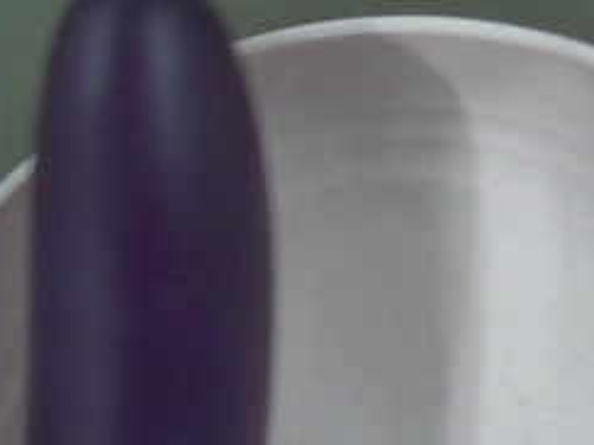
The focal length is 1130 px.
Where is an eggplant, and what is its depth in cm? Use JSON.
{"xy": [149, 373], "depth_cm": 16.6}
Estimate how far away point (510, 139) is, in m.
0.209
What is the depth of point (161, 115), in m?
0.170
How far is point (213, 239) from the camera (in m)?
0.169
